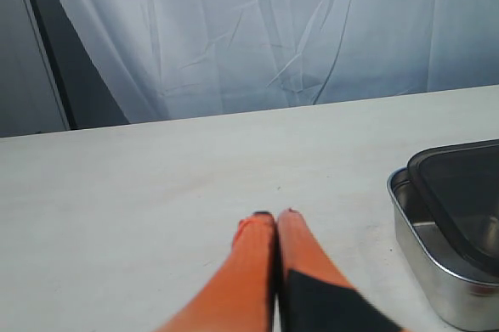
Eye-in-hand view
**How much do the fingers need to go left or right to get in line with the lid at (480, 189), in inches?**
8.1 inches right

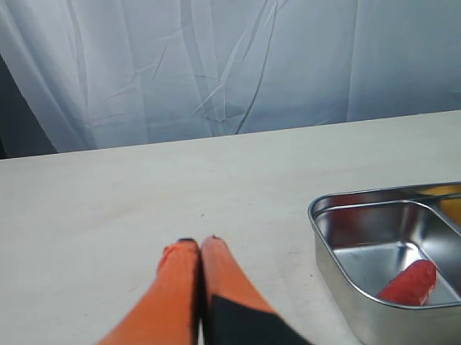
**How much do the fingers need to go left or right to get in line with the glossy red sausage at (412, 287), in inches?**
7.1 inches right

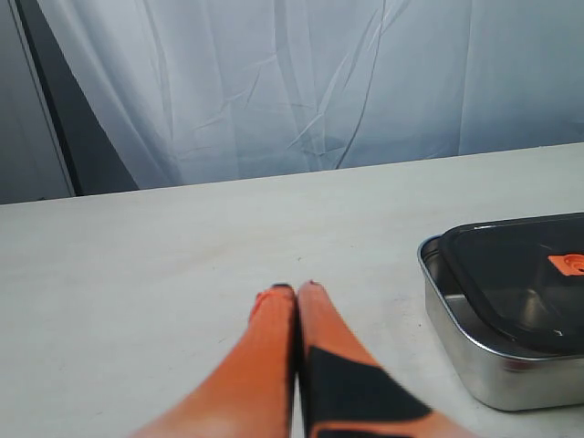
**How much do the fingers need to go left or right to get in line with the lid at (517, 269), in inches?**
7.8 inches right

